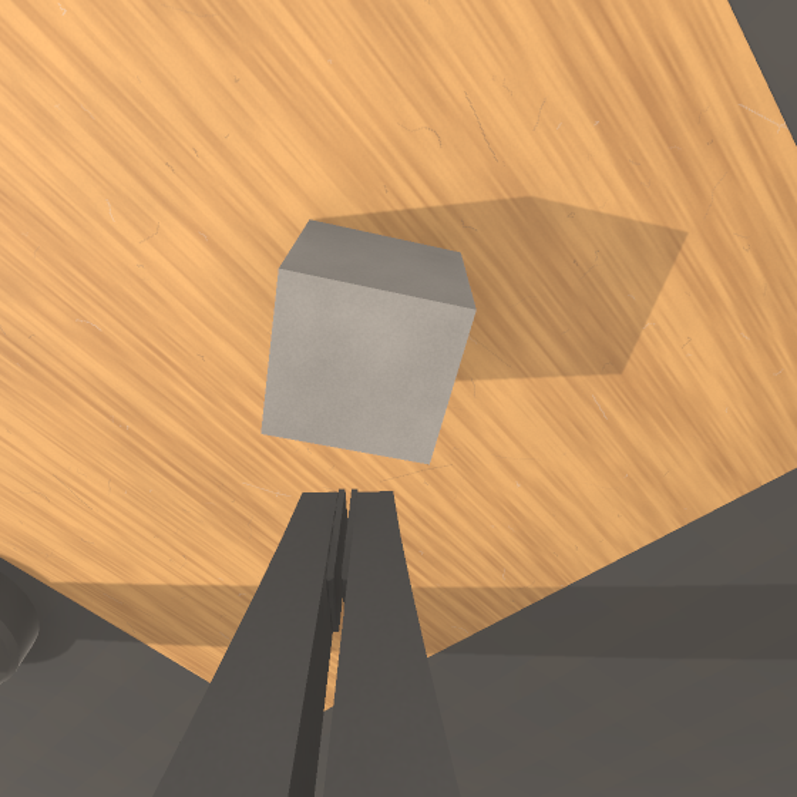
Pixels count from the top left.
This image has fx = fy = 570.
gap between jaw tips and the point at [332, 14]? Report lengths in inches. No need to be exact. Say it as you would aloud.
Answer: Six inches.
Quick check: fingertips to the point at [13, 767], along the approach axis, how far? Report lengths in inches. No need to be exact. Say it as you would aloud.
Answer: Five inches.
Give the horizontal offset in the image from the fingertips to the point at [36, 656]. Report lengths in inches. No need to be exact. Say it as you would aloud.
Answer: Left: seven inches.
